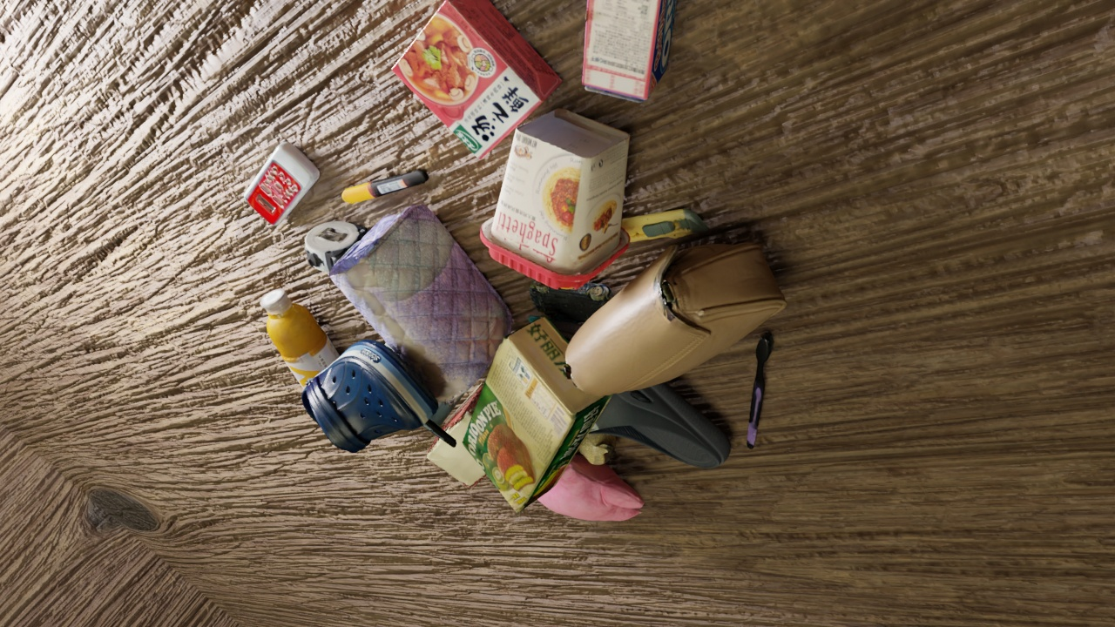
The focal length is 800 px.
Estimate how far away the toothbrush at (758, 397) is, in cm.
84.3
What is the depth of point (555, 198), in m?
0.649
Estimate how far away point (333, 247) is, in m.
0.919
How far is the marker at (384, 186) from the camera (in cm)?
87.0
